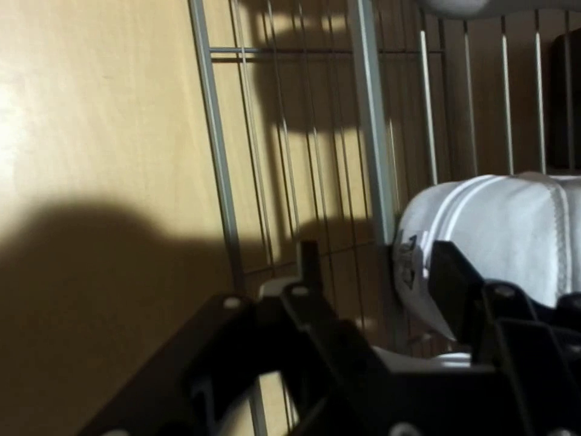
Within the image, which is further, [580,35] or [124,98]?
[580,35]

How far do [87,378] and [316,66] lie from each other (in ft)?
1.142

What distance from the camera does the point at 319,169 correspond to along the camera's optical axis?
453 mm

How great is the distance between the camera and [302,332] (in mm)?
105

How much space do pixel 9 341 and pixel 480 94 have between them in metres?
0.557

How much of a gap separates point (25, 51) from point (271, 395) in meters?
0.362

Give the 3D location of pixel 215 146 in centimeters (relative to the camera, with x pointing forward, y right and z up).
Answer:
(39.5, -6.7, 6.4)

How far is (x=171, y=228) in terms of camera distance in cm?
38.3

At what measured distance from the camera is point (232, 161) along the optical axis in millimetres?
407

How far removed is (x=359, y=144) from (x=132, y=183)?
23.9 cm

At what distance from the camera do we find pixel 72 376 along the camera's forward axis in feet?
1.152

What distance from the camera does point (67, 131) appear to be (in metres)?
0.340

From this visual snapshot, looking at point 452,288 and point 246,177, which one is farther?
point 246,177

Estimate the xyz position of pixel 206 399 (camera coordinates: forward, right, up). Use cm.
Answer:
(9.4, -1.8, -3.9)

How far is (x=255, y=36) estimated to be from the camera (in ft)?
1.343

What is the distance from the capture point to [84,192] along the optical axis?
34.8 centimetres

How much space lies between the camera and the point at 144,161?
0.369m

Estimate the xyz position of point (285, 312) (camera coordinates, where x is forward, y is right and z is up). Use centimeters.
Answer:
(11.9, -0.1, -2.5)

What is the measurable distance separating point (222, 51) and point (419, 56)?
0.764 feet

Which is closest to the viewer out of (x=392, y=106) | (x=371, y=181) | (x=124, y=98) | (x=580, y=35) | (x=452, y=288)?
(x=452, y=288)

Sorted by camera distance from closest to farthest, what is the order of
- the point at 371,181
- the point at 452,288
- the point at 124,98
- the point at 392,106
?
the point at 452,288, the point at 371,181, the point at 124,98, the point at 392,106

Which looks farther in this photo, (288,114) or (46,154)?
(288,114)

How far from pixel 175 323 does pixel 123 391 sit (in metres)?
0.316
